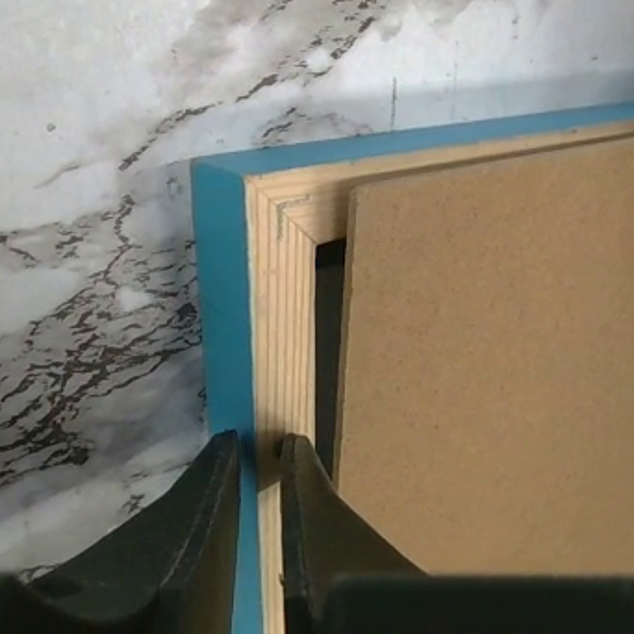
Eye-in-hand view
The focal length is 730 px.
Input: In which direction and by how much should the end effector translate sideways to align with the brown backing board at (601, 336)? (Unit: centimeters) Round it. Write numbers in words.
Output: nine centimetres to the right
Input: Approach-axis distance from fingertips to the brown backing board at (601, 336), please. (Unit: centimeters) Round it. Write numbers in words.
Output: five centimetres
